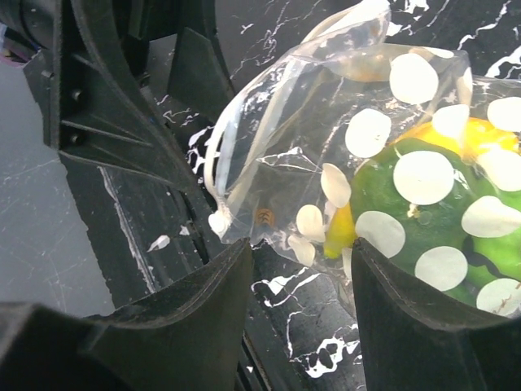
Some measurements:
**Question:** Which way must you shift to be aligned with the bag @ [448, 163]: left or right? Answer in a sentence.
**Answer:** Aligning the TCP with the bag @ [448, 163] requires a shift to the right.

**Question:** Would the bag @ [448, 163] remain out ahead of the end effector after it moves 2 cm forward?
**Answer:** yep

